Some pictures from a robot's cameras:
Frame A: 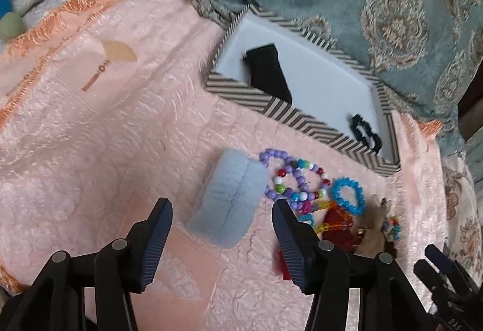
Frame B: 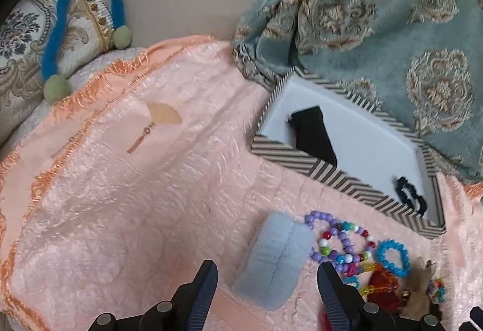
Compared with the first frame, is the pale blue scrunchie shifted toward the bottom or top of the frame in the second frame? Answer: Bottom
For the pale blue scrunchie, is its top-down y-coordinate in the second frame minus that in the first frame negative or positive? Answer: Positive
